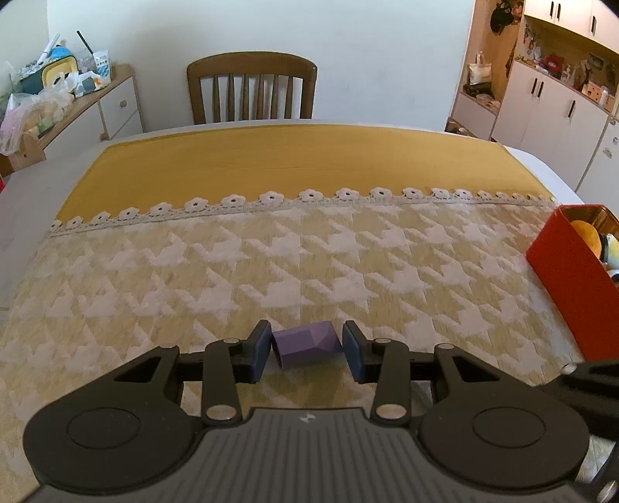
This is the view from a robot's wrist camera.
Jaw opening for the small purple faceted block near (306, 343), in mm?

19

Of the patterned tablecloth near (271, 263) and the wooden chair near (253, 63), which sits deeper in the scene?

wooden chair

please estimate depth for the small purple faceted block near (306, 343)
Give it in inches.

5.3

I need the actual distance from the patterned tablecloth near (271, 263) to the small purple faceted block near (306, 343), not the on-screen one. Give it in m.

0.084

